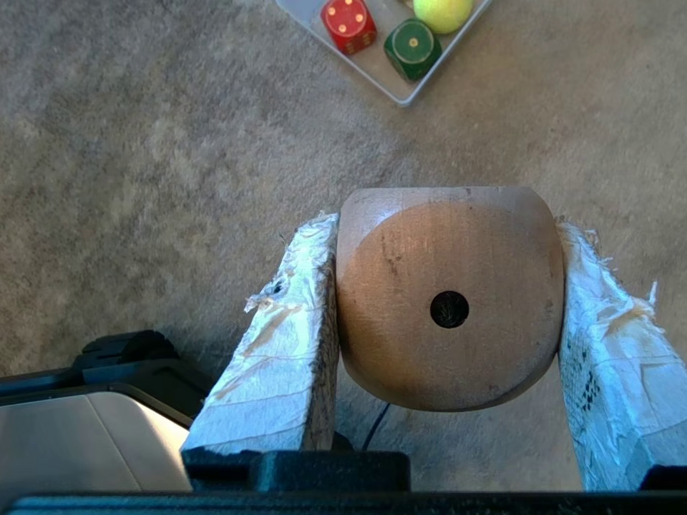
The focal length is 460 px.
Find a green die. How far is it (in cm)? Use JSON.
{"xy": [411, 45], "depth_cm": 49.1}
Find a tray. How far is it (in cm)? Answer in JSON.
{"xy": [372, 69], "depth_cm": 53.6}
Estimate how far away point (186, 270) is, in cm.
56.7
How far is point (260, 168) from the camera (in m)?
0.554
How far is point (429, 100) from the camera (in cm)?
54.4
